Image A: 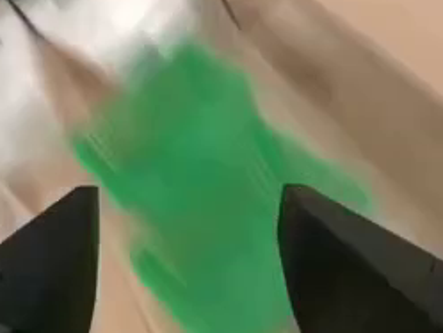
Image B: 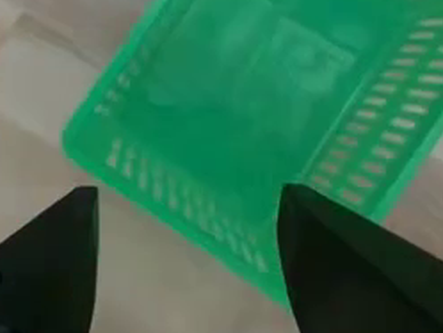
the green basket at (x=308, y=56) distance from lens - 0.270m
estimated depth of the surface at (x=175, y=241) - 0.269m
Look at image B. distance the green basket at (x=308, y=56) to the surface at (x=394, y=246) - 0.196m
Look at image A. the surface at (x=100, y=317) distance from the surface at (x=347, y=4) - 0.312m
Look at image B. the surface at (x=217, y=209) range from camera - 0.268m
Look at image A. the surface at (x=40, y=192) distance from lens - 0.581m
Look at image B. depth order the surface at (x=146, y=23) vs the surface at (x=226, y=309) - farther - The surface at (x=226, y=309)
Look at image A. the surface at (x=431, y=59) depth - 0.339m
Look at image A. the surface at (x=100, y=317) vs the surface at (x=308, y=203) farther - The surface at (x=100, y=317)
